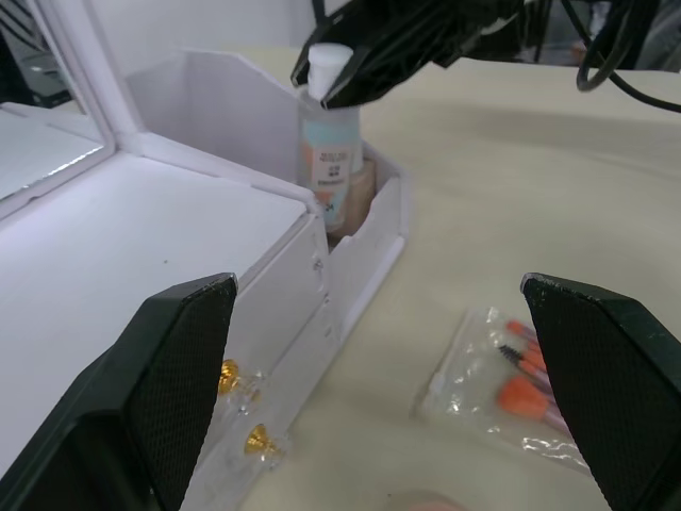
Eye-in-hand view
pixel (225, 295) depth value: 9.3 centimeters.
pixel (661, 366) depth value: 6.0 centimeters.
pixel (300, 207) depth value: 18.3 centimeters.
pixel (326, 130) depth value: 22.1 centimeters.
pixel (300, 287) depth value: 19.4 centimeters.
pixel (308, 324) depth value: 21.2 centimeters.
